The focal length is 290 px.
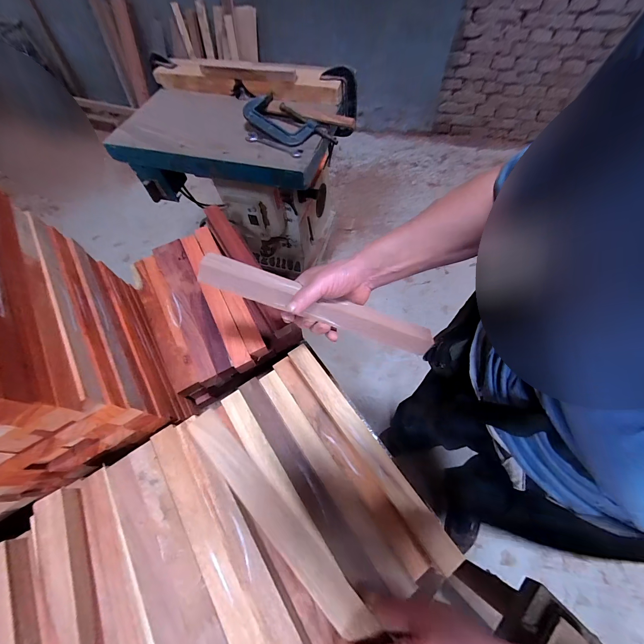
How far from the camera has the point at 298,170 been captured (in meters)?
0.759

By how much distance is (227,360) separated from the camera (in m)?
0.486

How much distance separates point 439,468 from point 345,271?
1.029 m

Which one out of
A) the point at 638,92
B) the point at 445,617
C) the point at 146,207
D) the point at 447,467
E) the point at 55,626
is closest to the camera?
the point at 638,92

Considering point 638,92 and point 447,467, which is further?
point 447,467

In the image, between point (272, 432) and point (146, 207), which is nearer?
point (272, 432)

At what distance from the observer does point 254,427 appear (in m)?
0.405

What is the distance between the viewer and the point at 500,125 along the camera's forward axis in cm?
186.8

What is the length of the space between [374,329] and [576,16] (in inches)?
86.03

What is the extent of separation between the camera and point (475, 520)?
1.032 metres

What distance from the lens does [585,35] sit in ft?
4.924

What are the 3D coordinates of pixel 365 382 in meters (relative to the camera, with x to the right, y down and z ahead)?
(0.190, 0.267, 1.285)

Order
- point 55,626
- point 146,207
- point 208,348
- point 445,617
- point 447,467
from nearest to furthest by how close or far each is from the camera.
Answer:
point 445,617
point 55,626
point 208,348
point 447,467
point 146,207

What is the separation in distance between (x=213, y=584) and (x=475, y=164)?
223.7cm

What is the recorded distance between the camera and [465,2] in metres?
1.447

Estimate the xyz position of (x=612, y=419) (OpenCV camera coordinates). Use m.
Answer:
(0.215, 0.072, 0.218)

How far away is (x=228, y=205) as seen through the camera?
3.480ft

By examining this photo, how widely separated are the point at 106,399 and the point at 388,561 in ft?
1.238

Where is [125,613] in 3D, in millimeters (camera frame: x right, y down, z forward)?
(-198, 294, 293)

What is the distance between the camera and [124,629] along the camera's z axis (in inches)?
11.28

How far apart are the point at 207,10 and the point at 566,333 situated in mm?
2416

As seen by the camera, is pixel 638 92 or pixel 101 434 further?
pixel 101 434

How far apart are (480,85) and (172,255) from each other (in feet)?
6.986
